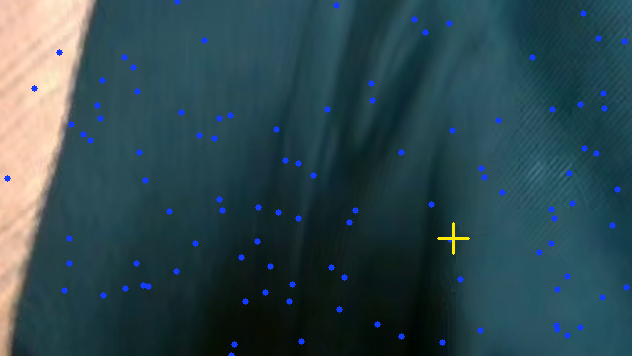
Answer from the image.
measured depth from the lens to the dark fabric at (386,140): 118mm
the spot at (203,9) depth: 123mm
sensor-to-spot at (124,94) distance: 121mm
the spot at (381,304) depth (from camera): 114mm
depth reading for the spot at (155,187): 119mm
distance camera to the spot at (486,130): 119mm
